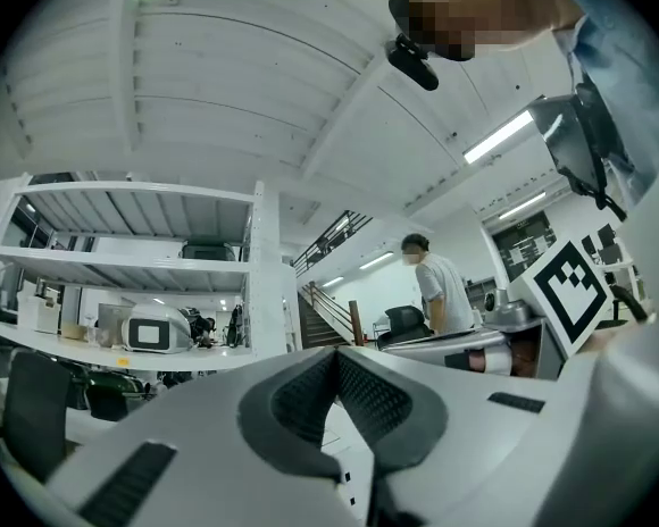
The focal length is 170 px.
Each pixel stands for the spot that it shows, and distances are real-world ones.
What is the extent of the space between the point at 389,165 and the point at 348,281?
12.840ft

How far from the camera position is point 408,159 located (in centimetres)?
189.0

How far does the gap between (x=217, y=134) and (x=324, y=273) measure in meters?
4.207

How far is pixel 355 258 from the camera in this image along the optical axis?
4.805 meters

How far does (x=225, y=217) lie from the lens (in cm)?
101.9

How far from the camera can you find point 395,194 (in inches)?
100.15

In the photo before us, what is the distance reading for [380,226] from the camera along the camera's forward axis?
10.909 feet

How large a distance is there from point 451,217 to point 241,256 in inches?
155.50

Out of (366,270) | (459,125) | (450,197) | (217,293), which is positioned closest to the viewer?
(217,293)

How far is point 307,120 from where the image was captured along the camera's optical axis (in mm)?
1364

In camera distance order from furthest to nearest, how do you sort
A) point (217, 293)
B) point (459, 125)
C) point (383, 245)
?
point (383, 245), point (459, 125), point (217, 293)

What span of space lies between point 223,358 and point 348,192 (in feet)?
7.358

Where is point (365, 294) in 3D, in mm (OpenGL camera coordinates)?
(1050, -922, -4927)

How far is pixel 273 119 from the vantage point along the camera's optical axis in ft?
4.247

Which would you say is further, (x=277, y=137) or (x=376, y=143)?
(x=376, y=143)

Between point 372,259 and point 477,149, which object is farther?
point 372,259

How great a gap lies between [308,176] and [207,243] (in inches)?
54.37

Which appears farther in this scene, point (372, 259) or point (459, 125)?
point (372, 259)

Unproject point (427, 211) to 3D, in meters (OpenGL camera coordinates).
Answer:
(1.863, 0.990, -2.922)

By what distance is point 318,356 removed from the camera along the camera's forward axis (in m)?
0.095

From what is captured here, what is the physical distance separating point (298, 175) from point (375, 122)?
1012 millimetres

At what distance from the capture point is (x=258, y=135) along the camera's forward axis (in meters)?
1.416

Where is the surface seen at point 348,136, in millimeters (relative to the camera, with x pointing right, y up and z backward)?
(191, 1343, -1571)
